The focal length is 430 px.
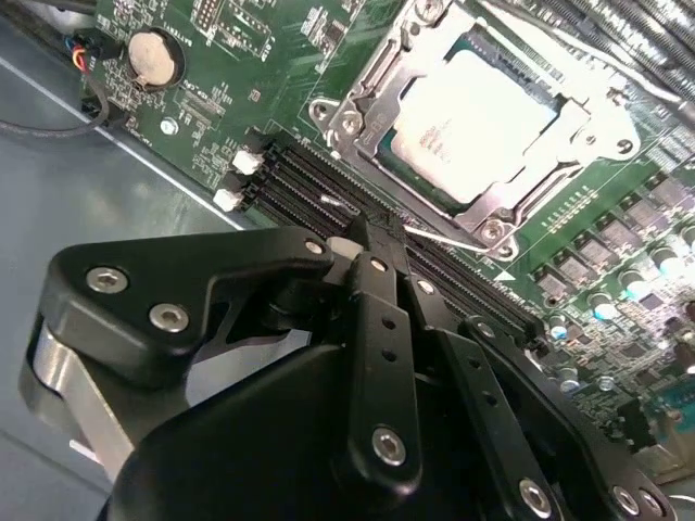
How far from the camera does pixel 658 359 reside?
18.6cm

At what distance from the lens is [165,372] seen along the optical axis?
67 mm

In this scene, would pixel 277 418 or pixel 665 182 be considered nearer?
pixel 277 418

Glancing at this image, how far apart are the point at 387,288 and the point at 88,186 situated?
13.0cm

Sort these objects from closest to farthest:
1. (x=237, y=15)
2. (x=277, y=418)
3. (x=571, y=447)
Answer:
1. (x=277, y=418)
2. (x=571, y=447)
3. (x=237, y=15)

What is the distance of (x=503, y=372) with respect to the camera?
0.105 metres

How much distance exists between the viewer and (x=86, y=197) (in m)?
0.165

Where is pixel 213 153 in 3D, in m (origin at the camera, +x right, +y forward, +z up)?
(-0.058, 0.188, 0.046)

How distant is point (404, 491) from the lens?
0.058 m

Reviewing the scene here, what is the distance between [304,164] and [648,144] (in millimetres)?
124

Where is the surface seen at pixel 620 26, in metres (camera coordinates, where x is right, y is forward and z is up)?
(0.084, 0.130, 0.071)

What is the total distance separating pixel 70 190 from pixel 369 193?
0.381ft

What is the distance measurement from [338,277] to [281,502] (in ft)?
0.211

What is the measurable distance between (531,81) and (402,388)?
0.115m

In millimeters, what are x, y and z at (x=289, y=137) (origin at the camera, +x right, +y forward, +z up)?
(-23, 174, 49)

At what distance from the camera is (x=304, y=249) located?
107 mm

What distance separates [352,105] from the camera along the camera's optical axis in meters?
0.158

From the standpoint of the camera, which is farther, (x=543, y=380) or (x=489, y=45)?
(x=489, y=45)

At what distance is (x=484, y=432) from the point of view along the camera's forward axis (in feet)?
0.241

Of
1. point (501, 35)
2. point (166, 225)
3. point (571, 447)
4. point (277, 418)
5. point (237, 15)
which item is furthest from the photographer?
point (166, 225)

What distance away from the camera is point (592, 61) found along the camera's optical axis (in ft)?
0.446

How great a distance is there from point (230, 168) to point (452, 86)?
99 mm

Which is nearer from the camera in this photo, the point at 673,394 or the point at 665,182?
the point at 665,182
